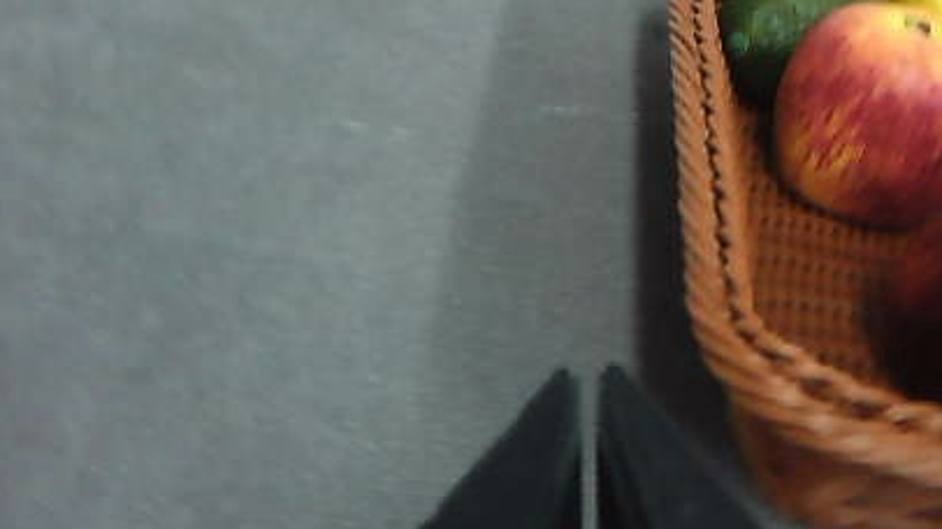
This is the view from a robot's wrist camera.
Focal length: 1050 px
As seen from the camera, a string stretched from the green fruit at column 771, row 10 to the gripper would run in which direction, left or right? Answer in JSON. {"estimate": "left"}
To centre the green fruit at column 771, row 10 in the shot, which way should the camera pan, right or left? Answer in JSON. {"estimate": "right"}
